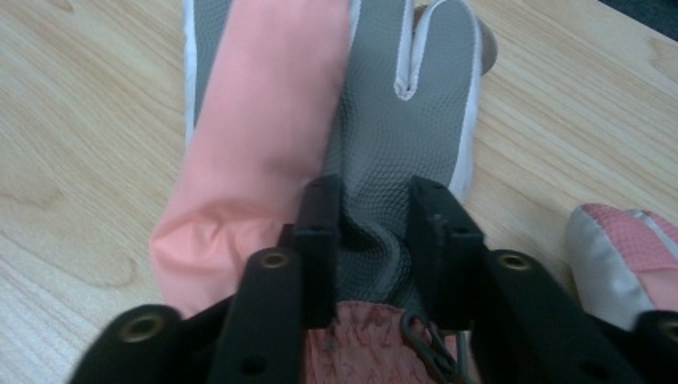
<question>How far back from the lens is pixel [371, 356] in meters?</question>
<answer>0.067 m</answer>
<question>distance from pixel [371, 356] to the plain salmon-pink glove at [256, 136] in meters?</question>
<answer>0.060 m</answer>
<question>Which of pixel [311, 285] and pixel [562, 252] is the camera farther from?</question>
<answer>pixel [562, 252]</answer>
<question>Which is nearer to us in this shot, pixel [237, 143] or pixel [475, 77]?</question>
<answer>pixel [237, 143]</answer>
